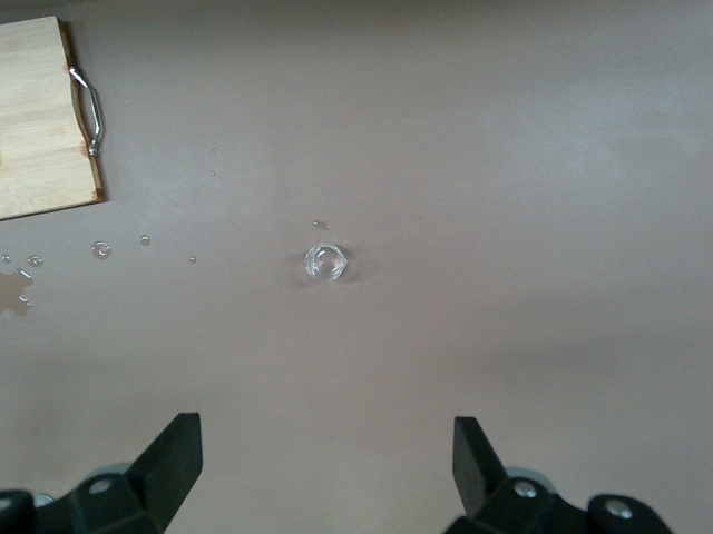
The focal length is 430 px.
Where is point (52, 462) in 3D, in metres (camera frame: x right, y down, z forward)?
(-0.457, 0.289, 0.637)

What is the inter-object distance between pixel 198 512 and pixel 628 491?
25.16 inches

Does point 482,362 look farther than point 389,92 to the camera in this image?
Yes

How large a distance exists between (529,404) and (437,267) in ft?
0.790

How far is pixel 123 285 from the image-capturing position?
0.605 m

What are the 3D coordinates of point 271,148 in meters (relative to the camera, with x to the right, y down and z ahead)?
(-0.119, -0.163, 0.581)

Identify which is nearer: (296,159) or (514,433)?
(296,159)

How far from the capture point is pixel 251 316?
0.608 metres

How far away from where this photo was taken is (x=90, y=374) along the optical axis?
0.621 metres

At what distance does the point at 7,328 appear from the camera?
61.5cm

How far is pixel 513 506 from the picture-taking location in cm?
9.8

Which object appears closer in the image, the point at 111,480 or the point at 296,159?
the point at 111,480

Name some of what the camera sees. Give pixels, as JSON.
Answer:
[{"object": "glass", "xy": [324, 264]}]

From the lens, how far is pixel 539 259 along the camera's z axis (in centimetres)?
59.4

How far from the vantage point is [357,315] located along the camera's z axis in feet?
1.987

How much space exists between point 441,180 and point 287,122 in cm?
22.1

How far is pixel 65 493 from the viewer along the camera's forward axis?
643 mm

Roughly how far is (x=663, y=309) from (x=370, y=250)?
0.419m
